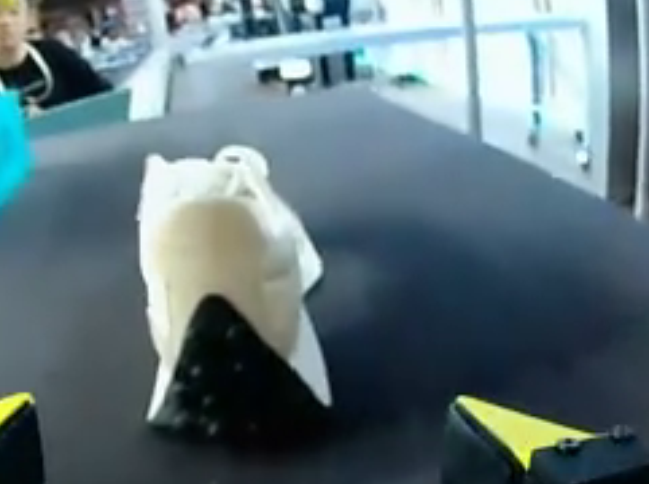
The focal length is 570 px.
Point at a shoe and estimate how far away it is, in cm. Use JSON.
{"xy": [230, 256], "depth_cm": 24.4}
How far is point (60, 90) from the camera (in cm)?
175.3
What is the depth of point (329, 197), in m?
0.588
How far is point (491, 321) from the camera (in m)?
0.328
